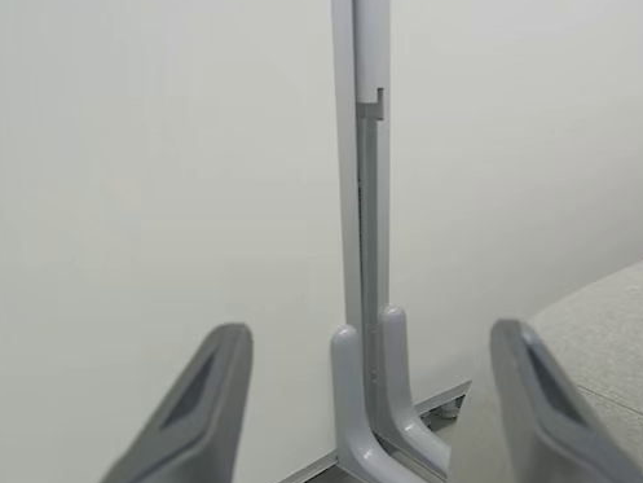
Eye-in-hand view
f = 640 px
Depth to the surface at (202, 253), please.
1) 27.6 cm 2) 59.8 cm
2
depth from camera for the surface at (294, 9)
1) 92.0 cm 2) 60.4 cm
2
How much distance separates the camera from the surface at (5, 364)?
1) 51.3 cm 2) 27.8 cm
1
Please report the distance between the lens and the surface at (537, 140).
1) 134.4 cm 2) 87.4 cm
2
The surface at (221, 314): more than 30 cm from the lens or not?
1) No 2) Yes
2
